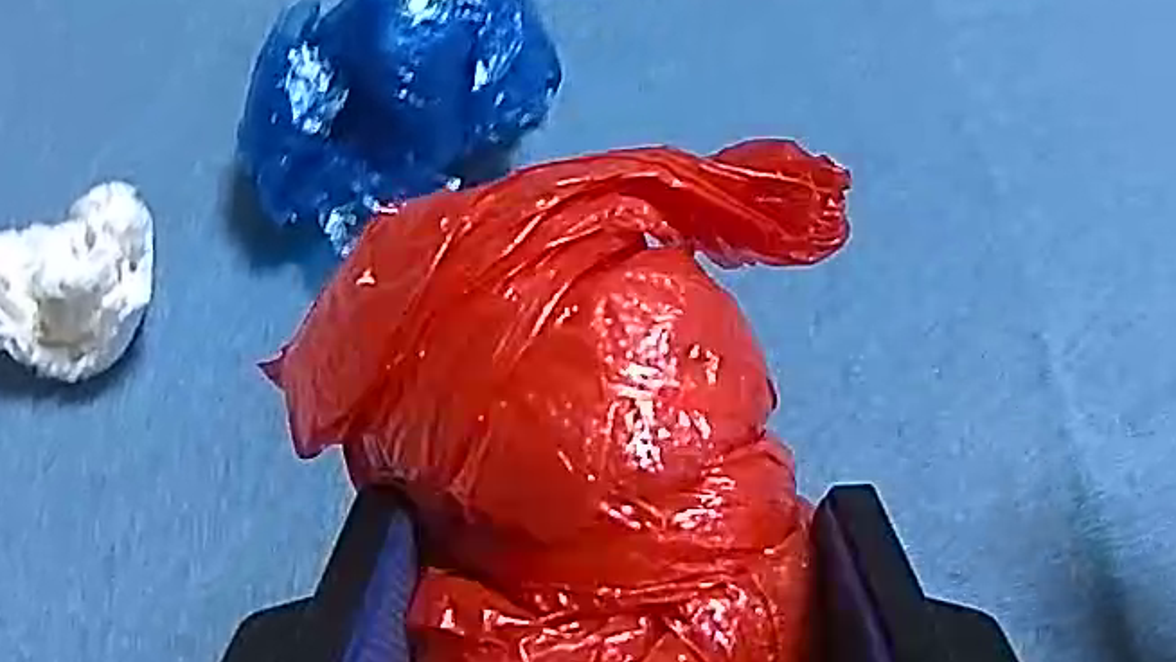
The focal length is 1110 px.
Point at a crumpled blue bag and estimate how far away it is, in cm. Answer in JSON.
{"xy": [403, 89], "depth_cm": 30.3}
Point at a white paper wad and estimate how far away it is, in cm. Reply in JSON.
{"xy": [44, 281], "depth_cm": 27.6}
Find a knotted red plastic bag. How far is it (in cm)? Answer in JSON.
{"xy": [592, 439], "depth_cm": 10.6}
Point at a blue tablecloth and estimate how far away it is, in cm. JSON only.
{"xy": [970, 116], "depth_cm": 36.1}
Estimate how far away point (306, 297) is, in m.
0.313
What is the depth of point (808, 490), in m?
0.273
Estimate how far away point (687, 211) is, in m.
0.125
